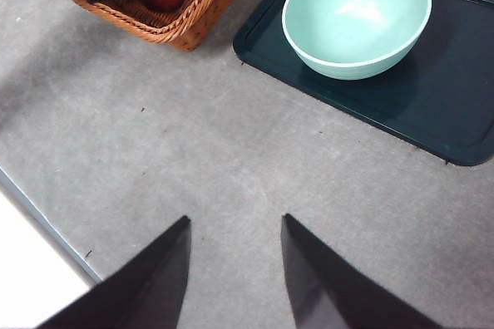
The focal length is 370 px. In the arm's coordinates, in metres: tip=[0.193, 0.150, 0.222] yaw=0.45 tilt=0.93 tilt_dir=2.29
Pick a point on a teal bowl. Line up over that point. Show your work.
Teal bowl: pixel (356, 14)
Going straight down, the gripper lands at: (320, 297)
Offset right in the picture ≈ 0.066 m
Offset up in the picture ≈ 0.254 m
Picture right, in the arm's axes = (cos(yaw), sin(yaw)) = (cos(0.45), sin(0.45)) = (0.900, 0.435)
Picture up, in the arm's axes = (-sin(yaw), cos(yaw)) = (-0.435, 0.900)
Move = offset right × picture right + offset up × picture up = 0.066 × (0.900, 0.435) + 0.254 × (-0.435, 0.900) = (-0.051, 0.257) m
Target = tip + move = (0.193, 0.150) + (-0.051, 0.257) = (0.142, 0.407) m
Distance to move = √((-0.051)² + 0.257²) = 0.262 m
Lined up before the move (within 0.02 m)? 0.262 ≥ 0.02, so no
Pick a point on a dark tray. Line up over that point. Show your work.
Dark tray: pixel (433, 100)
Going straight down, the gripper lands at: (320, 297)
Offset right in the picture ≈ 0.113 m
Offset up in the picture ≈ 0.152 m
Picture right, in the arm's axes = (cos(yaw), sin(yaw)) = (cos(0.45), sin(0.45)) = (0.900, 0.435)
Picture up, in the arm's axes = (-sin(yaw), cos(yaw)) = (-0.435, 0.900)
Move = offset right × picture right + offset up × picture up = 0.113 × (0.900, 0.435) + 0.152 × (-0.435, 0.900) = (0.036, 0.186) m
Target = tip + move = (0.193, 0.150) + (0.036, 0.186) = (0.229, 0.336) m
Distance to move = √(0.036² + 0.186²) = 0.189 m
Lined up before the move (within 0.02 m)? 0.189 ≥ 0.02, so no
